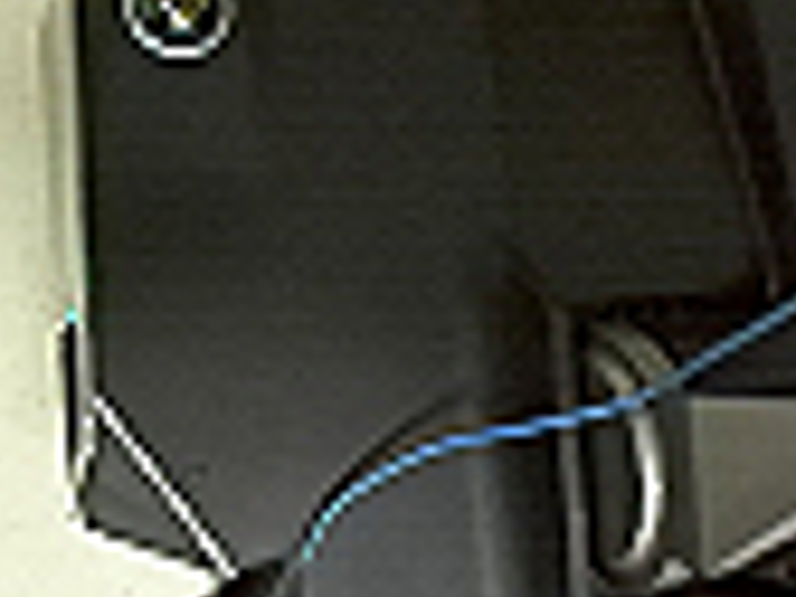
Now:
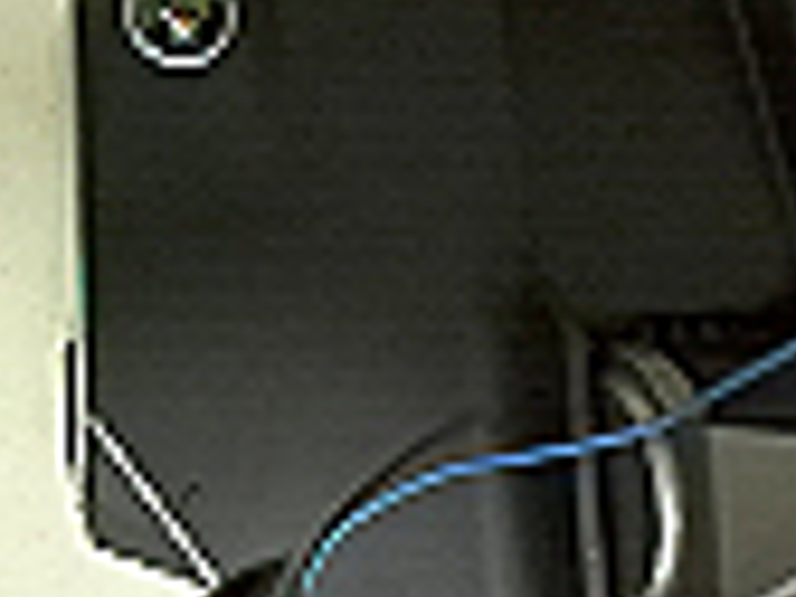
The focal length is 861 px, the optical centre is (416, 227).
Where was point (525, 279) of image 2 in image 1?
[511, 264]
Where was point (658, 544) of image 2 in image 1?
[639, 508]
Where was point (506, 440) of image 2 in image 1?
[505, 412]
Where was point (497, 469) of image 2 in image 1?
[495, 439]
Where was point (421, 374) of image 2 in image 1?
[413, 354]
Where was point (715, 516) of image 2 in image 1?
[695, 479]
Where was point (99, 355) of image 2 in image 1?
[105, 338]
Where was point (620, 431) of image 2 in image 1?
[605, 402]
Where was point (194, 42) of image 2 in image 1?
[193, 33]
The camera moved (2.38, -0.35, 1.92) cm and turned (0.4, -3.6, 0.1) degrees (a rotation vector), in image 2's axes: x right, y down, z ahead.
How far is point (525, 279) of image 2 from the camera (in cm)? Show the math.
Same point in image 1: (511, 264)
Lens distortion: small
Corrected for the turn = (511, 264) rotated by (-0.4, 3.6, -0.1) degrees = (566, 270)
Parallax in x = 566 − 525 = 41 px
Pixels from centre = 566 − 416 = 150 px
Depth = (focal length × move right − pixels from centre × move ahead) ÷ parallax = (861 × 2.38 − 150 × 1.92) ÷ 41 = (2049.18 − 288) ÷ 41 = 1761.18 ÷ 41 = 43.0 cm
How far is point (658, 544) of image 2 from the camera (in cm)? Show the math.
Same point in image 1: (639, 508)
Lens distortion: small
Corrected for the turn = (639, 508) rotated by (-0.4, 3.6, -0.1) degrees = (699, 520)
Parallax in x = 699 − 658 = 41 px
Pixels from centre = 699 − 416 = 283 px
Depth = (focal length × move right − pixels from centre × move ahead) ÷ parallax = (861 × 2.38 − 283 × 1.92) ÷ 41 = (2049.18 − 543.36) ÷ 41 = 1505.82 ÷ 41 = 36.7 cm
